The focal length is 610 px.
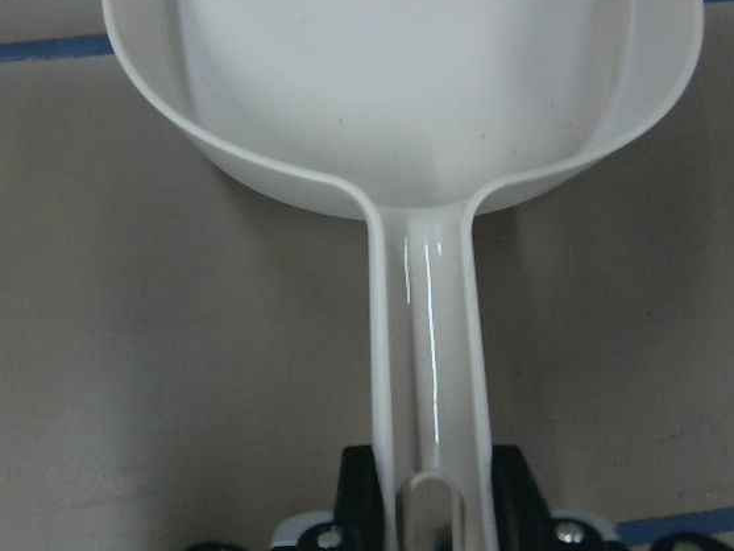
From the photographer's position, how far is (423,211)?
17.9 centimetres

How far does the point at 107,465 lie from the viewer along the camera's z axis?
25.5 cm

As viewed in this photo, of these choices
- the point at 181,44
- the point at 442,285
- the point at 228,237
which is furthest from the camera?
the point at 228,237

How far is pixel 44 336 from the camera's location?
260 mm

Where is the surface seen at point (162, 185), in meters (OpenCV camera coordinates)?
(-0.089, -0.039, 0.268)

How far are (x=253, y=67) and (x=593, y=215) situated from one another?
0.161m

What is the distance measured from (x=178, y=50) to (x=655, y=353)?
23.6cm

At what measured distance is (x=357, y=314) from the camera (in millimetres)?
264

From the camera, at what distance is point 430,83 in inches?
10.34

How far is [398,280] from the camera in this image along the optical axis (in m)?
0.175

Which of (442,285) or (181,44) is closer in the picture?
(442,285)

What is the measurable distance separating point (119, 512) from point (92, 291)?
91 mm

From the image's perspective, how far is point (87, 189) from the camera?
26.7cm

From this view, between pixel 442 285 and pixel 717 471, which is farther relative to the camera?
pixel 717 471

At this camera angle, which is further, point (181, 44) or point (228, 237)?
point (228, 237)

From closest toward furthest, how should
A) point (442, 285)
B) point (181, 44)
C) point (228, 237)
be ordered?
point (442, 285) → point (181, 44) → point (228, 237)

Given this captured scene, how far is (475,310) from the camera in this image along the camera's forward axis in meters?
0.162

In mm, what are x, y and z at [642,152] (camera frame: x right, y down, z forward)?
(125, -56, 273)

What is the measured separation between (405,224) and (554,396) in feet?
0.413

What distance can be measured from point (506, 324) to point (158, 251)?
0.503 ft

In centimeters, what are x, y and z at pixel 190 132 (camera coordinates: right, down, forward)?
(-5.3, -4.3, 18.5)

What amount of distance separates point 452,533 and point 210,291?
0.154 metres

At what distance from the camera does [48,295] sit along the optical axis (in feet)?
0.860
